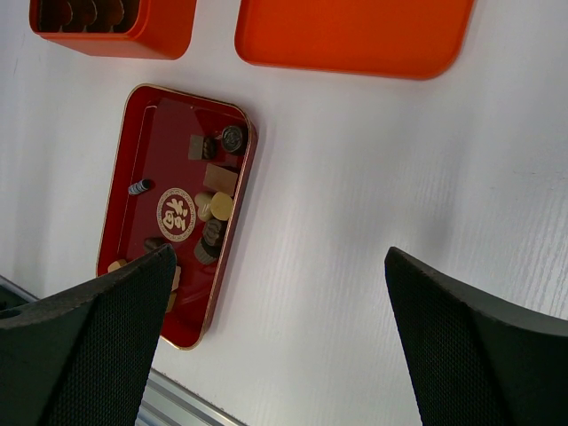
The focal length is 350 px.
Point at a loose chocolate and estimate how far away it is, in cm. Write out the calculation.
Position in the image: (219, 207)
Endpoints: (217, 218), (225, 194)
Size in pixels = √((225 − 217)² + (218 − 194)²) = 25 px
Actual size ≈ 2.3 cm
Distance from the camera = focal length × actual size / size in pixels = 350 × 2.3 / 25 = 32.2 cm
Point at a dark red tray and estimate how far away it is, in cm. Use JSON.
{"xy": [169, 120], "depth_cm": 35.9}
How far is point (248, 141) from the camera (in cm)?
29.4
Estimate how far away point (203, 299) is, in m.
0.345
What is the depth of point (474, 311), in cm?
8.2
